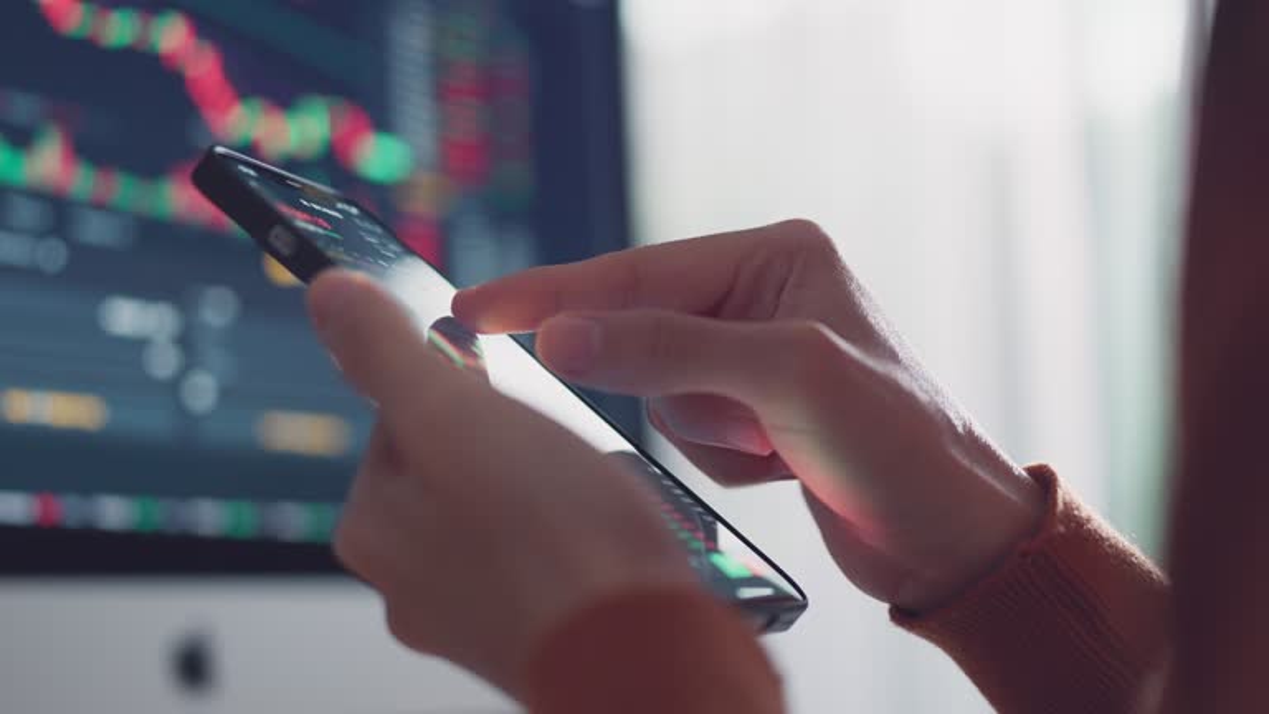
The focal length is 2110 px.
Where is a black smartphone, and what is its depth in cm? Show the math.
Pixel: (511, 366)
Opposite edges: (213, 147), (803, 609)
Size in pixels = √((803 - 213)² + (609 - 147)²) = 749 px
Actual size ≈ 14.5 cm
Depth = focal length · actual size / size in pixels = 2110 · 14.5 / 749 = 40.8 cm
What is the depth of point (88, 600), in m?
0.560
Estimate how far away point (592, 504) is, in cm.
31.4
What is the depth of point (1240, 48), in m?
0.272
